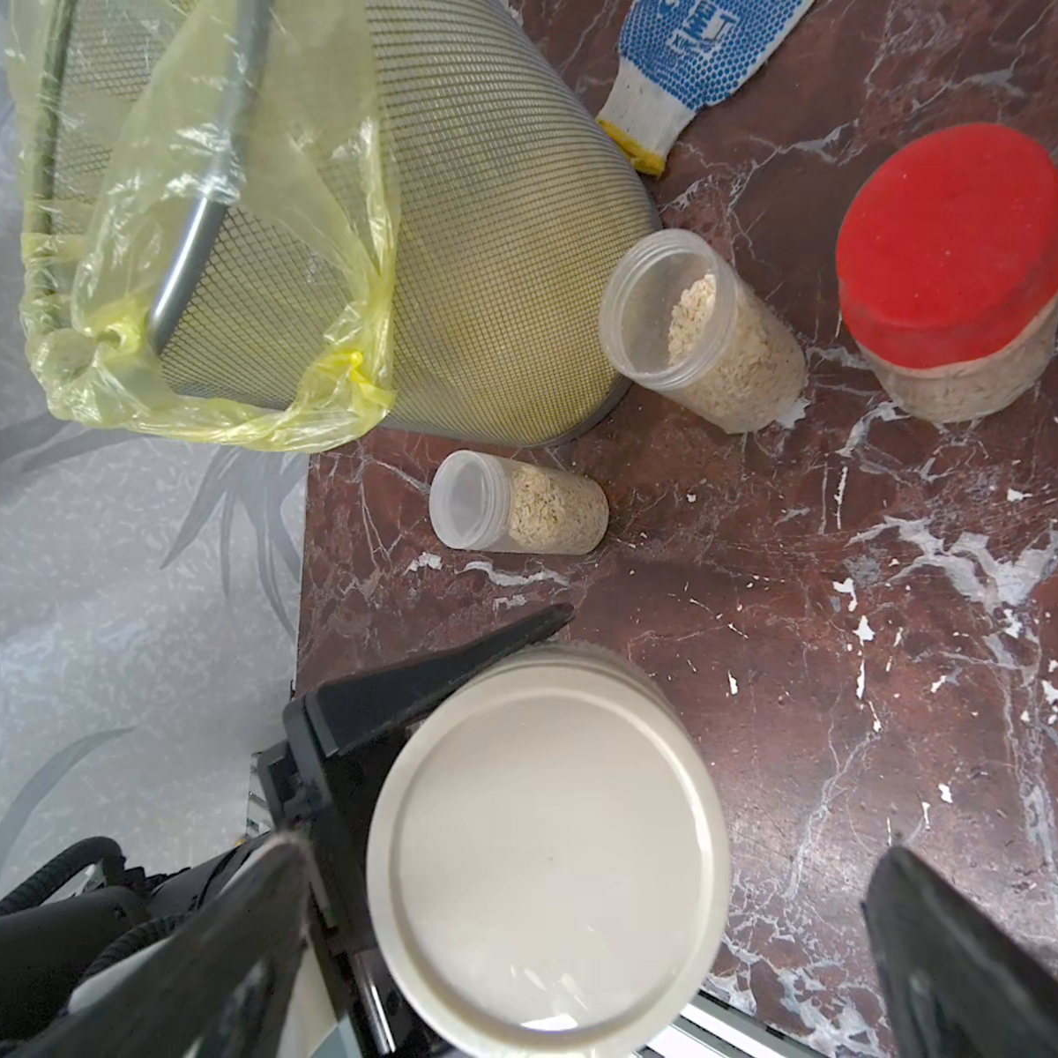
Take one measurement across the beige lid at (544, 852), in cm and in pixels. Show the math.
Physical size: about 7.9 cm
Endpoints: (368, 852), (726, 852)
Size in pixels = 726 - 368 = 358 px
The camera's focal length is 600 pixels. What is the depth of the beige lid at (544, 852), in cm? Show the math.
Distance from the camera = focal length * physical size / size in pixels = 600 * 7.9 / 358 = 13.2 cm
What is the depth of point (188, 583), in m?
0.663
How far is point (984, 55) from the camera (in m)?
0.306
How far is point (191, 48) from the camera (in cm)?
17.6
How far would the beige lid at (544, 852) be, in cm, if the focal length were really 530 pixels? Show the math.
Distance from the camera = focal length * physical size / size in pixels = 530 * 7.9 / 358 = 11.7 cm
